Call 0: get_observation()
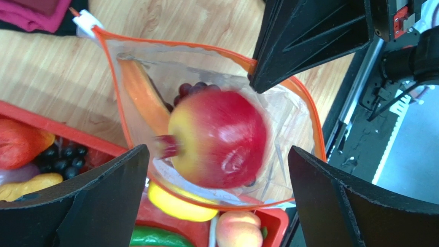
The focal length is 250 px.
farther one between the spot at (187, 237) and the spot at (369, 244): The spot at (187, 237)
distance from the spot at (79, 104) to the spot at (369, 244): 40.2 cm
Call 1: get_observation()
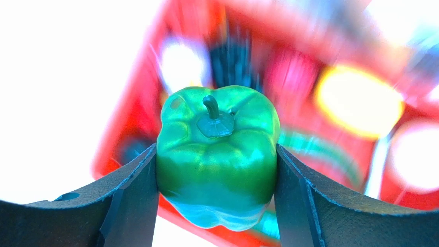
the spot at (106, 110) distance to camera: 43.2 cm
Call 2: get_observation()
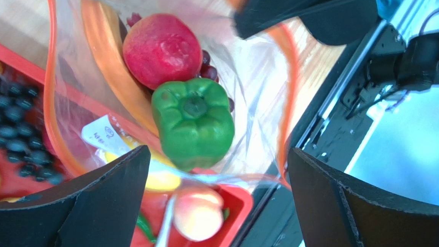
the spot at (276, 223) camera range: 46.8 cm
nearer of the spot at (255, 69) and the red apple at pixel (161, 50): The red apple at pixel (161, 50)
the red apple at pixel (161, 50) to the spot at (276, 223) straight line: 39.2 cm
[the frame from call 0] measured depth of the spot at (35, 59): 35.6 cm
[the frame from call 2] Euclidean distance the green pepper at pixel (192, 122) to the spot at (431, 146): 66.5 cm
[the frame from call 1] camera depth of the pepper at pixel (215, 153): 11.5 cm
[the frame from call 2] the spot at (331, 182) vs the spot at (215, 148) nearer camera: The spot at (331, 182)
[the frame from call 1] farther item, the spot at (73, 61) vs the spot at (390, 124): The spot at (73, 61)
